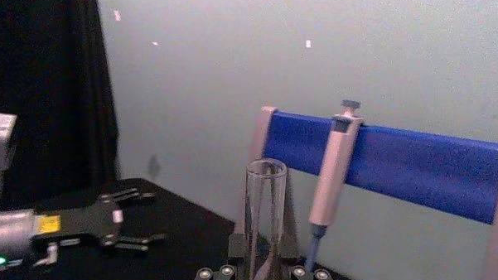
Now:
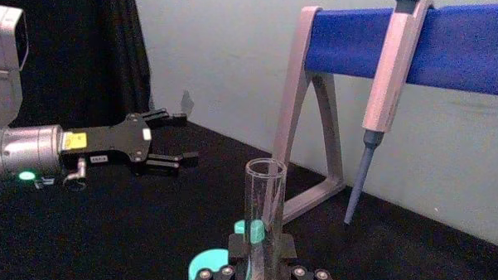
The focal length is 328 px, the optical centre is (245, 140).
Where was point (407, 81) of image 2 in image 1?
[345, 182]
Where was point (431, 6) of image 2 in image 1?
[362, 124]
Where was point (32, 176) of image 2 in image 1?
[1, 261]
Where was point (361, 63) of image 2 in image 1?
[309, 160]
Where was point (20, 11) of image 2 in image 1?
[13, 117]
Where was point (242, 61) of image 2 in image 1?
[208, 135]
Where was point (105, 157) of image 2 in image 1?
[75, 240]
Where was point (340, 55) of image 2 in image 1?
[292, 152]
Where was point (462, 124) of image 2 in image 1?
[396, 209]
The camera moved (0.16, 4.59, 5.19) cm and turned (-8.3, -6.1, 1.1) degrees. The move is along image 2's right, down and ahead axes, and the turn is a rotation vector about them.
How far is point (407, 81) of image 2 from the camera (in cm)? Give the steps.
Match in image 1: (345, 182)
Lens distortion: small
Without the rotation = (345, 182) rotated by (8.3, 6.1, -1.1) degrees = (384, 133)
Parallax in y = 133 - 81 = 52 px
Pixels from centre = 133 - 140 = -7 px
Depth = (focal length * move down - pixels from centre * move ahead) / parallax = (328 * 4.59 - (-7) * 5.19) / 52 = (1505.52 - (-36.33)) / 52 = 1541.85 / 52 = 29.7 cm
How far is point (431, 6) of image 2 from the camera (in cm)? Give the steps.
Match in image 1: (362, 124)
Lens distortion: small
Without the rotation = (362, 124) rotated by (8.3, 6.1, -1.1) degrees = (405, 71)
Parallax in y = 71 - 6 = 65 px
Pixels from centre = 71 - 140 = -69 px
Depth = (focal length * move down - pixels from centre * move ahead) / parallax = (328 * 4.59 - (-69) * 5.19) / 65 = (1505.52 - (-358.11)) / 65 = 1863.63 / 65 = 28.7 cm
